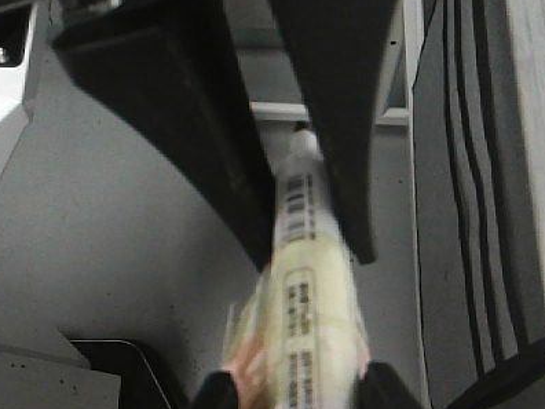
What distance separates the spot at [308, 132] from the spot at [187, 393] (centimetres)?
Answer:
Approx. 94.2cm
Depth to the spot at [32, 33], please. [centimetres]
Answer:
Approx. 44.0cm
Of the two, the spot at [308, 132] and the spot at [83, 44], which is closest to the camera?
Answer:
The spot at [83, 44]
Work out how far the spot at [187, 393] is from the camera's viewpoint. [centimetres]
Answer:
Approx. 104.5cm
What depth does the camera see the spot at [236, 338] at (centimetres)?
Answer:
Approx. 13.3cm
